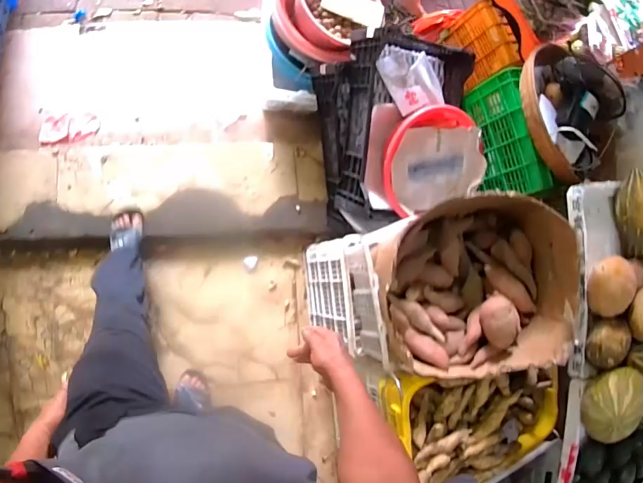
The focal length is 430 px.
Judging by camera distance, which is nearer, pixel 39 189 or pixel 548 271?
pixel 548 271

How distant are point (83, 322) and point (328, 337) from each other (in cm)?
89.7

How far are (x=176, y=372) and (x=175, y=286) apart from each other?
0.282 metres

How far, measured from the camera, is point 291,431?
141.3 cm

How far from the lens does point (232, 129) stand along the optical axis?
1.367m

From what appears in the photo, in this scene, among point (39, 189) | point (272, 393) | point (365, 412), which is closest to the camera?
point (365, 412)

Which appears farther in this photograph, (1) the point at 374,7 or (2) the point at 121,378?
(1) the point at 374,7

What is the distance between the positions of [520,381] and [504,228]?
0.469m

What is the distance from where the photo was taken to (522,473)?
123.2 cm

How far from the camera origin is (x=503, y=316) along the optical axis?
962mm

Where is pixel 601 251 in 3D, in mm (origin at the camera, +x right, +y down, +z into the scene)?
(698, 46, 902)

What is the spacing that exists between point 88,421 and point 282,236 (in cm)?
99.2

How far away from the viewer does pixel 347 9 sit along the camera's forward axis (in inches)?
48.13

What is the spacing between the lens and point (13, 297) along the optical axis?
1110 millimetres

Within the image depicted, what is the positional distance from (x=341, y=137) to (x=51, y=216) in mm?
930

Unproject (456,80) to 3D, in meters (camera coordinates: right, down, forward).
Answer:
(0.466, -0.507, 1.312)

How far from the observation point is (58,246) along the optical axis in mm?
1161

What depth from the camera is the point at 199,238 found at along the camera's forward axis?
133.5 cm

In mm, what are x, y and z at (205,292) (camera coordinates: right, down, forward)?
(-367, 168, 1347)

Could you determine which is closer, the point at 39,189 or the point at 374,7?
the point at 39,189

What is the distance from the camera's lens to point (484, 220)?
44.85 inches

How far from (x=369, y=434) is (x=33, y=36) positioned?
5.253 feet

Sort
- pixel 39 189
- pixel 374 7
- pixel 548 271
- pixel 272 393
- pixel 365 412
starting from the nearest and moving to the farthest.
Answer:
pixel 365 412 → pixel 548 271 → pixel 39 189 → pixel 374 7 → pixel 272 393
